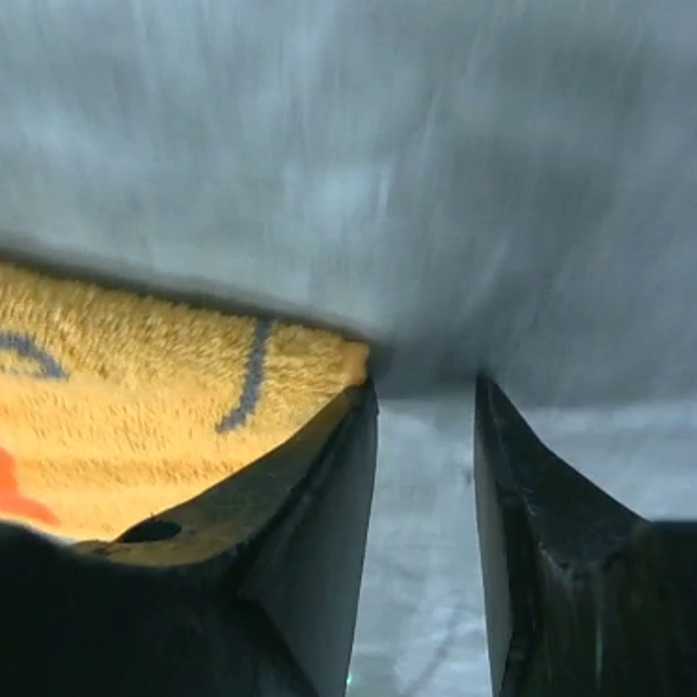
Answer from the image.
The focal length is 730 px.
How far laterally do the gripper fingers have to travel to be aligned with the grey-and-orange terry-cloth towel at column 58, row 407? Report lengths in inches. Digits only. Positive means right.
-3.0
